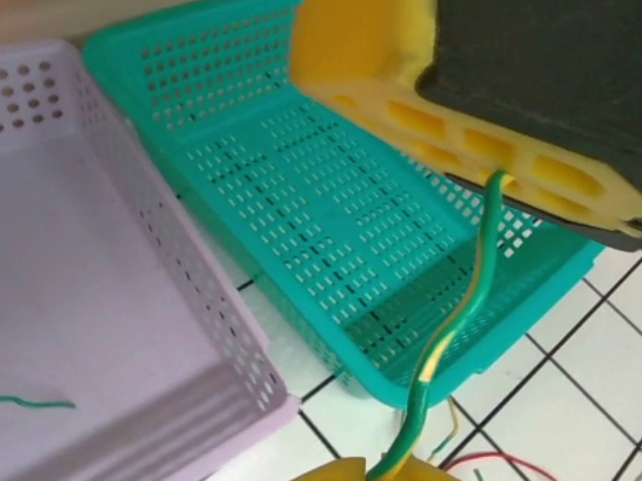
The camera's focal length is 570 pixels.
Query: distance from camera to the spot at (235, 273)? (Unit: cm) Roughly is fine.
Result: 45 cm
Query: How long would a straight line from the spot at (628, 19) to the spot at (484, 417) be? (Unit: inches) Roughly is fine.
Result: 16 in
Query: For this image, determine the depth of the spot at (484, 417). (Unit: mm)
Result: 418 mm
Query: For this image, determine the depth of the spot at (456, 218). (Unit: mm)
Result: 521 mm
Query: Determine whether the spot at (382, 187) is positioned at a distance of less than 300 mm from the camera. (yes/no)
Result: No
